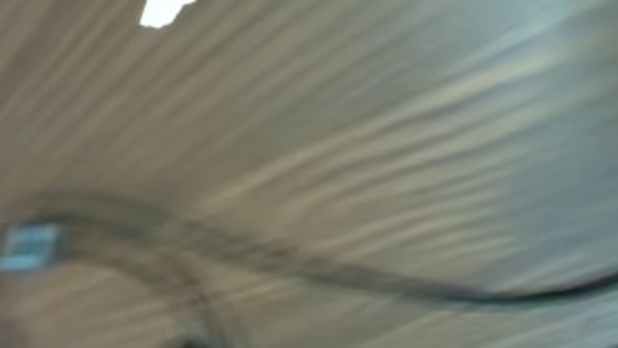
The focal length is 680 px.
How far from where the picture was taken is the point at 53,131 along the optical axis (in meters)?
0.355

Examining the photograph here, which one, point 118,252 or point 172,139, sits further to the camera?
point 118,252

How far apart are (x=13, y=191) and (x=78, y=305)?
0.070 metres

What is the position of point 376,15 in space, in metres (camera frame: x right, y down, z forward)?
(0.025, -0.058, 0.245)

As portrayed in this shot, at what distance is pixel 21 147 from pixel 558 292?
0.272m

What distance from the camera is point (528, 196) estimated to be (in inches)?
9.51

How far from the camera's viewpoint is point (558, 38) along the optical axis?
0.214 meters

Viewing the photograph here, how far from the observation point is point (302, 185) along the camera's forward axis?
0.292m

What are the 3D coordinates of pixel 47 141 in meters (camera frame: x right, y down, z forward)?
(-0.126, -0.017, 0.361)

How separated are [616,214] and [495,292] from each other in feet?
0.197

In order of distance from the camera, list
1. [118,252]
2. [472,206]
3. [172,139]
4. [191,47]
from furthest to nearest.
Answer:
[118,252] > [172,139] > [191,47] > [472,206]

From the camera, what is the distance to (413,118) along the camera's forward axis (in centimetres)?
25.3

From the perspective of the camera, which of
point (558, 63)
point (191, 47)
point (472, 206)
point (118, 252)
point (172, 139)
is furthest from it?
point (118, 252)

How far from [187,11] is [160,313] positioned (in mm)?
162

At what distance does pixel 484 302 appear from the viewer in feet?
0.882

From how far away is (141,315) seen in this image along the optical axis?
37.8cm

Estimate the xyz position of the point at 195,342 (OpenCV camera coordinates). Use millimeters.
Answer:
(-55, 85, 365)

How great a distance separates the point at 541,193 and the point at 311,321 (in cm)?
13.0

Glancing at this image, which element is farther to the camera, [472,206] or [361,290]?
[361,290]

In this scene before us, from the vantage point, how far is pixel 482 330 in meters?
0.274

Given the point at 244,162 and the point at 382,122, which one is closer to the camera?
the point at 382,122

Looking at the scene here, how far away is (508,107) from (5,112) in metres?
0.258

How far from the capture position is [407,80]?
0.816 feet
